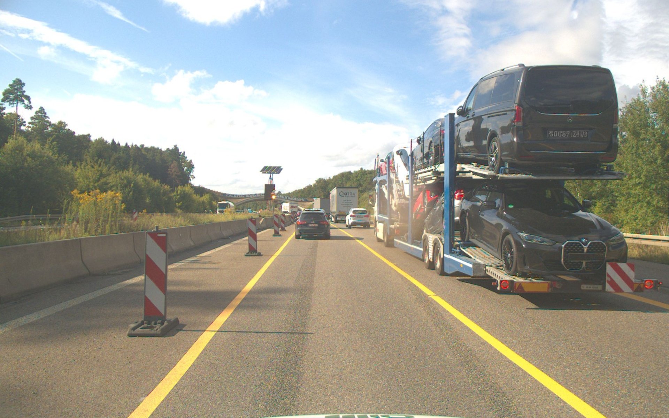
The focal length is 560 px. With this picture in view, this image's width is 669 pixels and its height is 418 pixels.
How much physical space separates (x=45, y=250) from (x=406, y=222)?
13.6 m

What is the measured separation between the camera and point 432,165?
1609cm

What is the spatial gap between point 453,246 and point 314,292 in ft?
11.4

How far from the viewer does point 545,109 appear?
8.92 meters

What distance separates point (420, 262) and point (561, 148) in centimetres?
798

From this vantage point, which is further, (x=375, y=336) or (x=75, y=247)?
(x=75, y=247)

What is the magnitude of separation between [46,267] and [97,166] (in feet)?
215

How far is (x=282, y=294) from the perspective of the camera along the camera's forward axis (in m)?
10.2

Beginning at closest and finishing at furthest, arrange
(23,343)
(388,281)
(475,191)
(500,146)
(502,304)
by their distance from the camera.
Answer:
(23,343)
(502,304)
(500,146)
(388,281)
(475,191)

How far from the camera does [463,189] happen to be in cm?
1350

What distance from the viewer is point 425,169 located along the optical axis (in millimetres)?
15809

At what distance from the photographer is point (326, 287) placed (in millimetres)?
11082

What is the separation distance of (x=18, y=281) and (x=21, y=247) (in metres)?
0.65

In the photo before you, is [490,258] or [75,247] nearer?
[490,258]

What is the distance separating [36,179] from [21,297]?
150 ft

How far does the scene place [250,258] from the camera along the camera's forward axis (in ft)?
57.8

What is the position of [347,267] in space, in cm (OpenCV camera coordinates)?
(21, 157, 1503)

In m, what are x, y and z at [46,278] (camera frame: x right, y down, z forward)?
(-5.54, 1.31, 10.60)

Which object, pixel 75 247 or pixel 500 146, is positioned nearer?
pixel 500 146

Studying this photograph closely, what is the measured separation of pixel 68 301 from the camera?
30.7 ft

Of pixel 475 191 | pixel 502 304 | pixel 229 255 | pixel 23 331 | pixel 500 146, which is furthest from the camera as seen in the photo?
pixel 229 255

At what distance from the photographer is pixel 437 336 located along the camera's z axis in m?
6.89

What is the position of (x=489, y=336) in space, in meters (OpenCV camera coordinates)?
(1.84, 1.54, 6.94)
